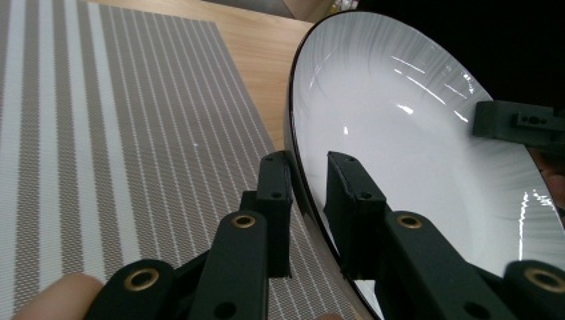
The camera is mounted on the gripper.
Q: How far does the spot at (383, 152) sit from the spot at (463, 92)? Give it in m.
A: approximately 0.083 m
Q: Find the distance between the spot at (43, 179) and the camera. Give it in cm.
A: approximately 20.9 cm
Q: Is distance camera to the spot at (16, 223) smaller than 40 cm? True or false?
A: true
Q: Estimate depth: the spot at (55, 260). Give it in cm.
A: approximately 18.4 cm
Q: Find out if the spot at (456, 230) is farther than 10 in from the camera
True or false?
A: false
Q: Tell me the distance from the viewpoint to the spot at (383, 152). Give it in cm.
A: approximately 16.6 cm
